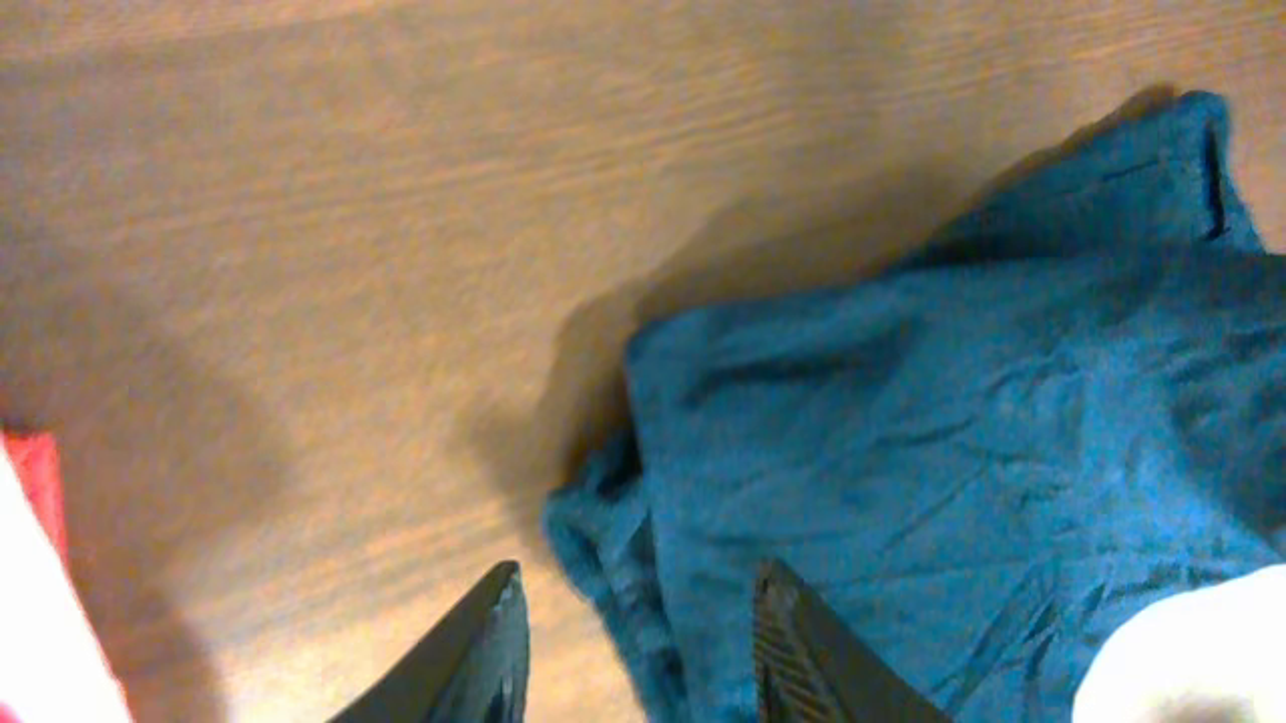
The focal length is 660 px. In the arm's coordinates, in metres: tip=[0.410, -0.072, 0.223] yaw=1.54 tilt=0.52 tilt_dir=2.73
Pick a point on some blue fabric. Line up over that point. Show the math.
Blue fabric: pixel (975, 430)
Going straight down, the gripper lands at: (545, 439)
Gap right in the picture ≈ 0.215 m
Gap up in the picture ≈ 0.005 m
Picture right, in the arm's axes = (cos(yaw), sin(yaw)) = (cos(1.54), sin(1.54)) = (0.031, 1.000)
Picture up, in the arm's axes = (-sin(yaw), cos(yaw)) = (-1.000, 0.031)
Move = gap right * picture right + gap up * picture up = 0.215 * (0.031, 1.000) + 0.005 * (-1.000, 0.031) = (0.002, 0.215) m
New position = tip + move = (0.410, -0.072) + (0.002, 0.215) = (0.412, 0.143) m
Length of the move = sqrt(0.002^2 + 0.215^2) = 0.215 m
Already lined up (within 0.02 m)? 0.215 >= 0.02, so no
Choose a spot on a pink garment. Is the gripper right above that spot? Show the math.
Pink garment: pixel (61, 685)
Going straight down, the gripper lands at: (545, 439)
Gap right in the picture ≈ -0.194 m
Gap up in the picture ≈ -0.095 m
Picture right, in the arm's axes = (cos(yaw), sin(yaw)) = (cos(1.54), sin(1.54)) = (0.031, 1.000)
Picture up, in the arm's axes = (-sin(yaw), cos(yaw)) = (-1.000, 0.031)
Move = gap right * picture right + gap up * picture up = -0.194 * (0.031, 1.000) + (-0.095) * (-1.000, 0.031) = (0.089, -0.197) m
New position = tip + move = (0.410, -0.072) + (0.089, -0.197) = (0.499, -0.269) m
Length of the move = sqrt(0.089^2 + (-0.197)^2) = 0.216 m
Lined up (within 0.02 m)? 0.216 >= 0.02, so no
